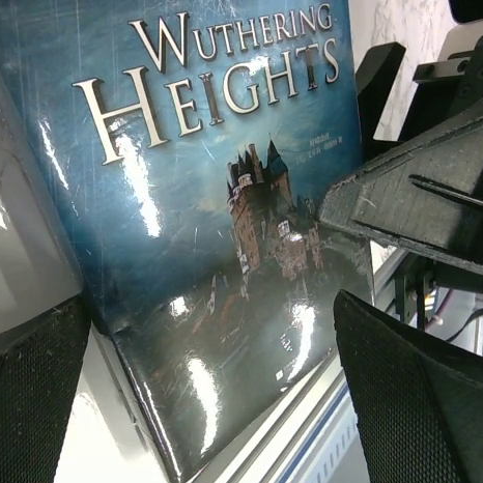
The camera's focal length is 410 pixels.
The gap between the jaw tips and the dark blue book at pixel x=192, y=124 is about 6 cm.
